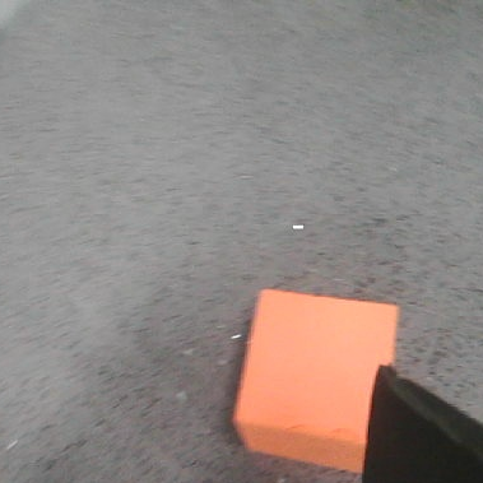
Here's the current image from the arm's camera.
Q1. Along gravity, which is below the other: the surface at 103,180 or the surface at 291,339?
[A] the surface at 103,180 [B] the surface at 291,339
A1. A

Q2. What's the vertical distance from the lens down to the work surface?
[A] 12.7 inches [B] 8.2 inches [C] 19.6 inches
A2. A

